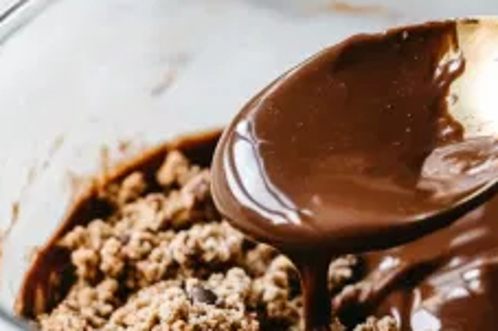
In reality, the melted chocolate at pixel 352,147 is 3.9 centimetres wide.
Relative to the camera, the crumbly brown mixture sits at a depth of 42.8 centimetres.
